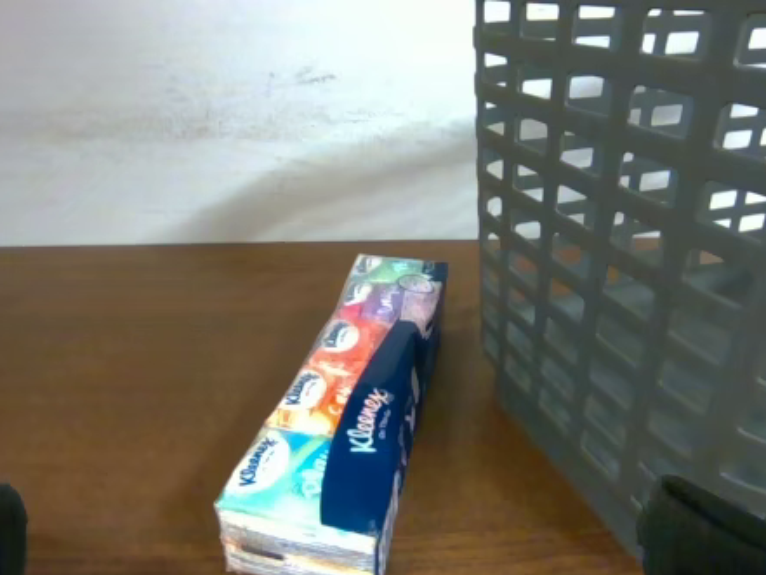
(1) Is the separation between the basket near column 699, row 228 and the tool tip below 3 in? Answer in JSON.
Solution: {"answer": false}
